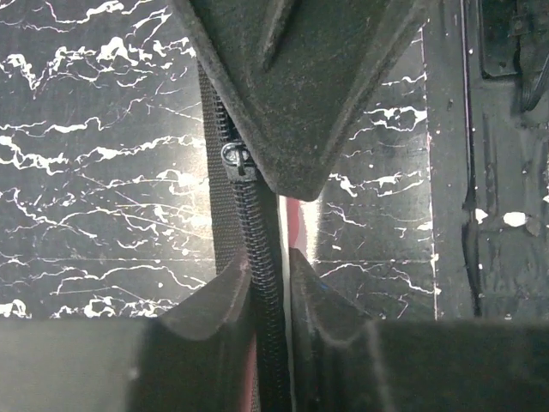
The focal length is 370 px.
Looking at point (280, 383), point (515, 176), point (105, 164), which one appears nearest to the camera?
point (280, 383)

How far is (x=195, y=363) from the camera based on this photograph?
45 millimetres

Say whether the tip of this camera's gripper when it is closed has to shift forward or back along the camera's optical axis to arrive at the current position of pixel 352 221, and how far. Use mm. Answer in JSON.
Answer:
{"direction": "forward", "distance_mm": 217}

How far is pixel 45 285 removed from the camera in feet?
1.514

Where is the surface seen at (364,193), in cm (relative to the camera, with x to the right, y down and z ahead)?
(8.9, -1.2, 36.4)

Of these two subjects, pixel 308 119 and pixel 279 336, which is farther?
pixel 279 336

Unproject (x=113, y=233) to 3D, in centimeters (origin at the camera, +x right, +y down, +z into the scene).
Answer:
(-18.9, 3.2, 43.8)

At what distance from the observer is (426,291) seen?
346 millimetres

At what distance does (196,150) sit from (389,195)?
0.689 feet

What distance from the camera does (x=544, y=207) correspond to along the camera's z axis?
1.065 ft

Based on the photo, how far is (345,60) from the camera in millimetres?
75

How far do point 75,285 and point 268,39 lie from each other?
1.525 ft

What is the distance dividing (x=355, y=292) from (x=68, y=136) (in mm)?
388

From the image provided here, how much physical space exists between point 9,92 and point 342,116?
561 millimetres

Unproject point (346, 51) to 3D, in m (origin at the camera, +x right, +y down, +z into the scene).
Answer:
(0.014, -0.031, 0.074)

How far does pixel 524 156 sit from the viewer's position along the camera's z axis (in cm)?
33.1

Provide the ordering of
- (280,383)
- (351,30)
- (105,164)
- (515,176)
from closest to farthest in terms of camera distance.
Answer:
1. (351,30)
2. (280,383)
3. (515,176)
4. (105,164)

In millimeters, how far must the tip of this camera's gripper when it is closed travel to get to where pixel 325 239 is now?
230

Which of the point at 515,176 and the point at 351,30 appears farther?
the point at 515,176

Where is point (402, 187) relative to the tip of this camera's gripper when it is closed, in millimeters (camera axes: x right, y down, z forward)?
(124, -37, 206)

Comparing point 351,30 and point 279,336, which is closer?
point 351,30

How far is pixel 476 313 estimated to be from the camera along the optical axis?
1.112ft

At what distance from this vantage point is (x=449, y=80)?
351mm

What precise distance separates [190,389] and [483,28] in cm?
40.5

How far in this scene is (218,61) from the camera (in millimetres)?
77

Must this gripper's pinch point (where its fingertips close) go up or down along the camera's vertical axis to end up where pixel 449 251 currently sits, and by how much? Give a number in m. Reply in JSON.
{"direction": "down", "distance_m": 0.023}

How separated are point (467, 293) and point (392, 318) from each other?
0.072 metres
